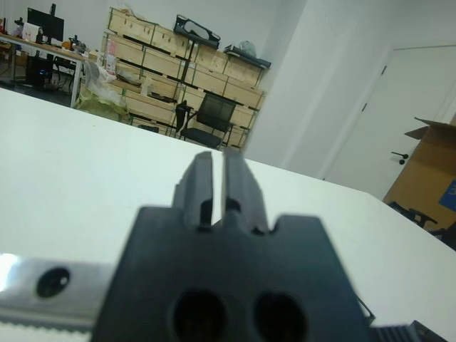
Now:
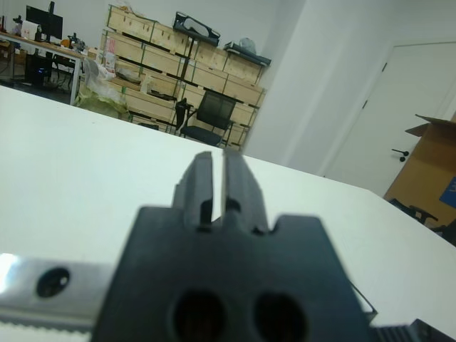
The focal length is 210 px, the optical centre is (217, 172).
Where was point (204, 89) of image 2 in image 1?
[204, 91]
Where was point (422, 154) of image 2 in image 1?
[421, 157]
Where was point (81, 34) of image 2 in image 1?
[82, 37]
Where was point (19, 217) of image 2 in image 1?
[17, 218]
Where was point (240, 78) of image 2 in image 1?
[240, 80]
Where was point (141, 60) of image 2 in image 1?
[142, 63]
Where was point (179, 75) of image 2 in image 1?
[179, 77]
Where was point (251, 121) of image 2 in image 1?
[250, 123]
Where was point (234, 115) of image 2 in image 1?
[233, 117]
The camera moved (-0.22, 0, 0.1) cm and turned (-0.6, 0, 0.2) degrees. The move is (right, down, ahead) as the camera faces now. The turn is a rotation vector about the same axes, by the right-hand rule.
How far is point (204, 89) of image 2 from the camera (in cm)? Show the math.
Match in image 1: (204, 91)
Lens distortion: small
Without the rotation = (204, 91) rotated by (0.6, 0, -0.2) degrees = (204, 89)
Shift in x = 204 - 204 = 0 px, too small to triangulate
Estimated depth ≈ 335.5 cm
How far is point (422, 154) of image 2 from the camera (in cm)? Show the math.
Match in image 1: (421, 157)
Lens distortion: small
Without the rotation = (421, 157) rotated by (0.6, 0, -0.2) degrees = (421, 154)
Shift in x = 421 - 422 = -1 px, too small to triangulate
Estimated depth ≈ 195.2 cm
